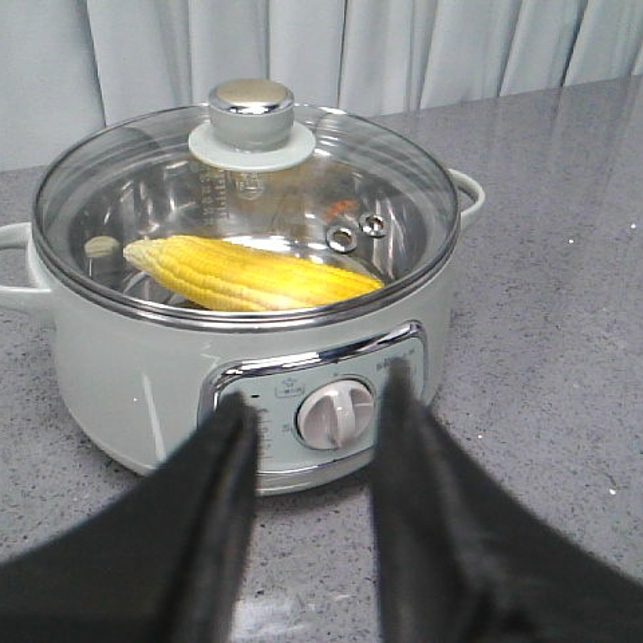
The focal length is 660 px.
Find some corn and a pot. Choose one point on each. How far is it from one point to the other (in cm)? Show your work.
Corn: pixel (224, 275), depth ≈ 39.7 cm
Pot: pixel (253, 168), depth ≈ 33.7 cm
Gap in the image plane ≈ 5.9 cm
Depth gap = 39.7 - 33.7 = 6.0 cm
Total distance = √(gap in the image plane² + depth gap²) = √(5.9² + 6.0²) = 8.4 cm
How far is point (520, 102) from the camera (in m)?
0.925
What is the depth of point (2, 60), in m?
0.621
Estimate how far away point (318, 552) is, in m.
0.346
